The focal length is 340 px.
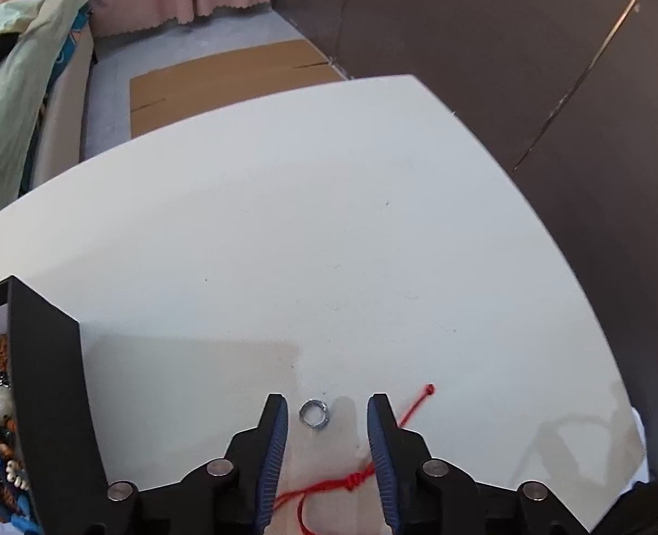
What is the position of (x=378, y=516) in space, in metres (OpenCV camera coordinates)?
(0.023, 0.108, 0.118)

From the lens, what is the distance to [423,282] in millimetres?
174

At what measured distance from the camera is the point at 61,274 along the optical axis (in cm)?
15.2

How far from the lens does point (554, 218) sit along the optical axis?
0.52m

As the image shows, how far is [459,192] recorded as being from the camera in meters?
0.21

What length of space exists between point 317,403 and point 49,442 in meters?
0.12

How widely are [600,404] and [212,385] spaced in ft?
0.75

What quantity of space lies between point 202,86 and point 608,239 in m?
1.15

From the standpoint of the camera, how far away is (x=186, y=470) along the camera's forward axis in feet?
0.39

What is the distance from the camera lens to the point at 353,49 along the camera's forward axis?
2.990 ft

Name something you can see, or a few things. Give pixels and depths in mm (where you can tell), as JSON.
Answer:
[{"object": "small silver ring", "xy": [314, 414]}, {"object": "black jewelry box", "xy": [49, 402], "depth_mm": 91}, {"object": "dark wall", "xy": [569, 73]}, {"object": "white table", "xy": [295, 221], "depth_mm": 182}]

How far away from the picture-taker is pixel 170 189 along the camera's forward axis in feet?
0.60

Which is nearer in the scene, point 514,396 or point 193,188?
point 514,396

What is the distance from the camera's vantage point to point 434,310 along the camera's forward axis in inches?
6.60

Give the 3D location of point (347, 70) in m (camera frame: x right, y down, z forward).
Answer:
(0.061, -0.666, 0.997)

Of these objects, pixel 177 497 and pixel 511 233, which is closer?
pixel 177 497

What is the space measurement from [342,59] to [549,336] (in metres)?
1.12

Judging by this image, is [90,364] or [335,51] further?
[335,51]
